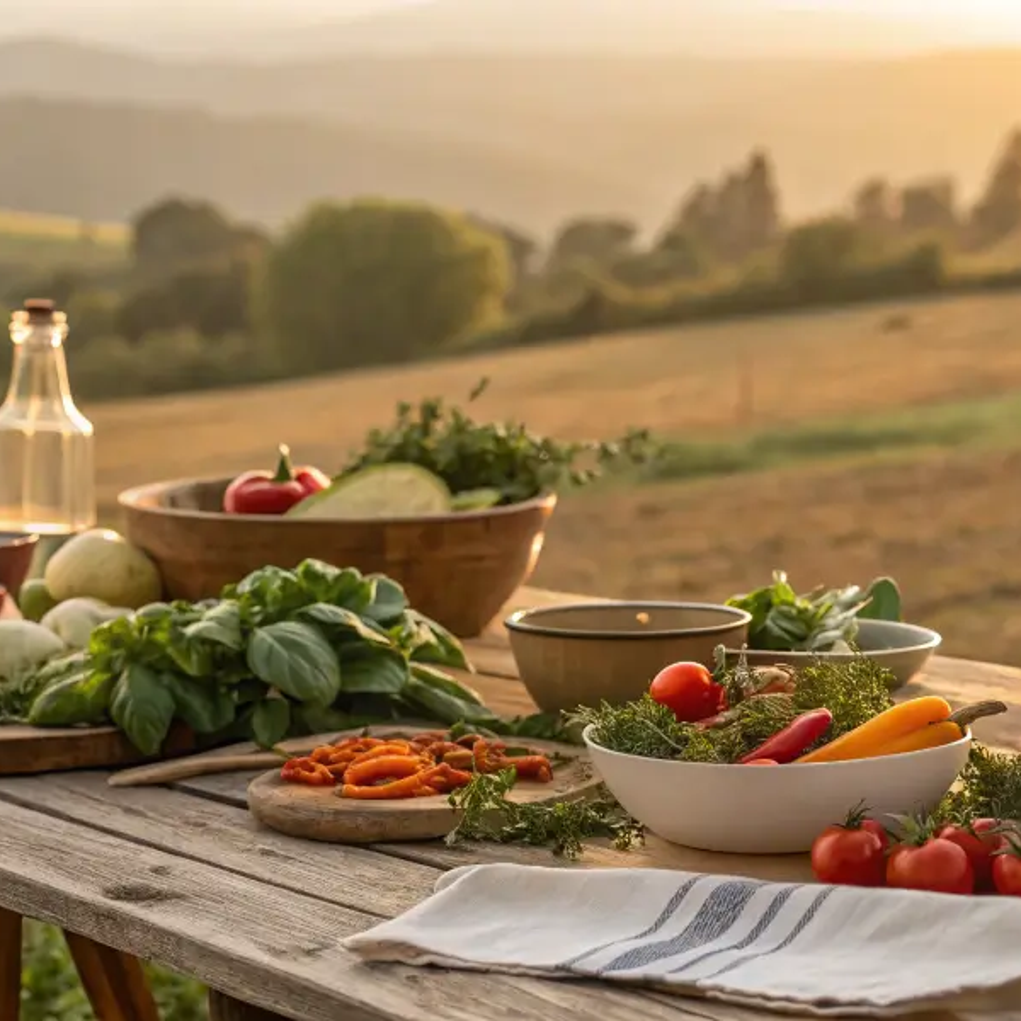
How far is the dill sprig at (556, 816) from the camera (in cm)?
199.9
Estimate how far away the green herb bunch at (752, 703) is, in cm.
191.9
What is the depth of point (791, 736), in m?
1.865
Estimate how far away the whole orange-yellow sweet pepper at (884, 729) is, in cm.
185.0
